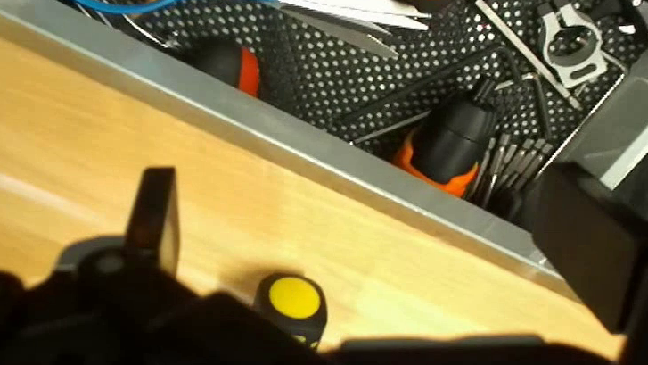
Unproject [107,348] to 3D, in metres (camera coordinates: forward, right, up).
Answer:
(0.111, -0.038, -0.029)

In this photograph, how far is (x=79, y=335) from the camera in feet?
0.353

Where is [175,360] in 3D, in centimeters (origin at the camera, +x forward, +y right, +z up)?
(9.4, -2.2, -2.6)

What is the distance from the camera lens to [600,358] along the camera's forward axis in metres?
0.080

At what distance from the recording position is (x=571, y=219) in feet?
0.493

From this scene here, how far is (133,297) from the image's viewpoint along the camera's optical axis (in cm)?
10.2

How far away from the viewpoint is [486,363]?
3.62 inches

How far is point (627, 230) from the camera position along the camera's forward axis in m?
0.135

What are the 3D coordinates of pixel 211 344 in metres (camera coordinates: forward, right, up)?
(0.086, -0.015, -0.022)

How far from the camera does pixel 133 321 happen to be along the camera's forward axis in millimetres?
100

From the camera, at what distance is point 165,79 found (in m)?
0.357

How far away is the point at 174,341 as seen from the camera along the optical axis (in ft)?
0.304
